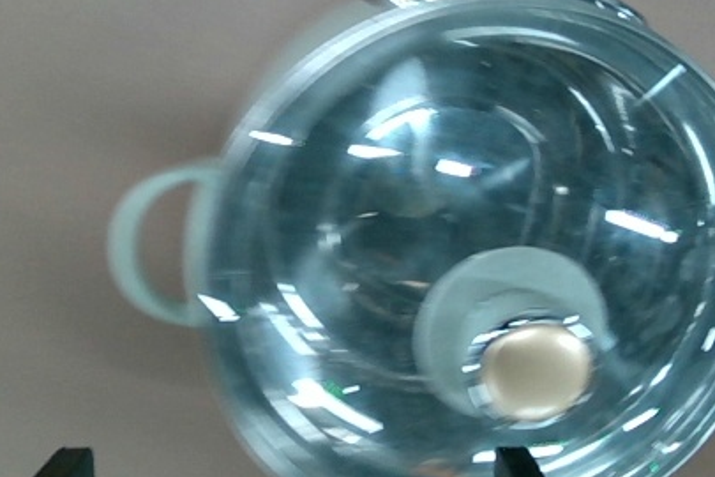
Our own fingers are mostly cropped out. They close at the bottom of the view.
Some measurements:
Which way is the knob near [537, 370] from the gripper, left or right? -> In this image, the knob near [537, 370] sits on the gripper's right.
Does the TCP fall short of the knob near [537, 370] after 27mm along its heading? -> Yes.
